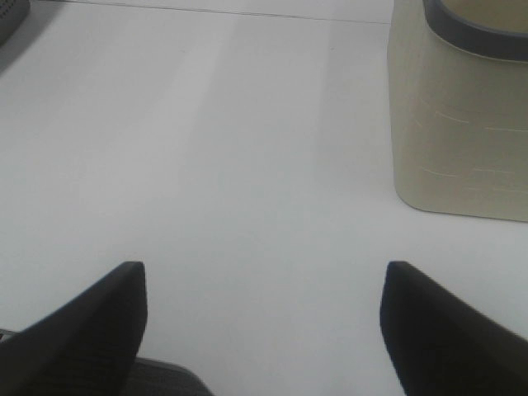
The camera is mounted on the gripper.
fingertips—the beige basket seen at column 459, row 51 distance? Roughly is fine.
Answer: From the end effector fingertips to the beige basket seen at column 459, row 51 it is 24 cm.
